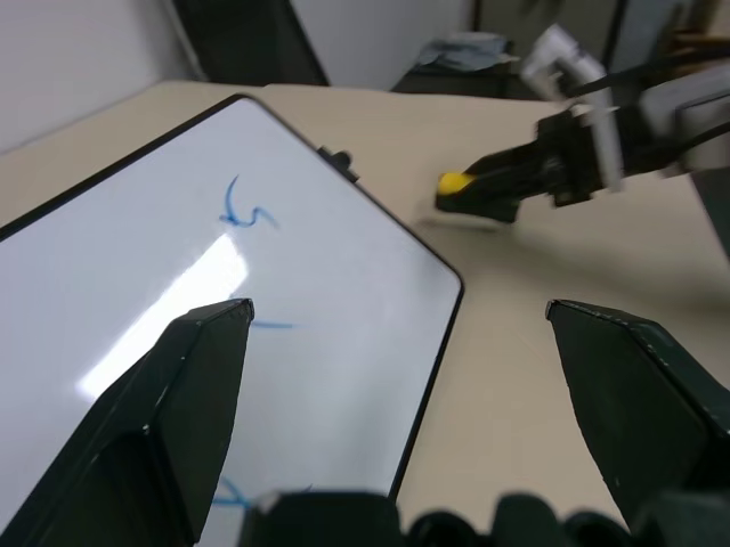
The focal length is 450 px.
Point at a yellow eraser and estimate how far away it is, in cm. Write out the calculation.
Location: (452, 182)
Opposite edges: (438, 184), (469, 184)
Apparent span = 469 - 438 = 31 px
True span ≈ 2.6 cm
Depth = focal length × true span / apparent span = 450 × 2.6 / 31 = 37.7 cm
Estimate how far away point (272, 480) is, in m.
0.184
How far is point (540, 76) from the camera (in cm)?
30.1
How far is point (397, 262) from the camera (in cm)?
29.3
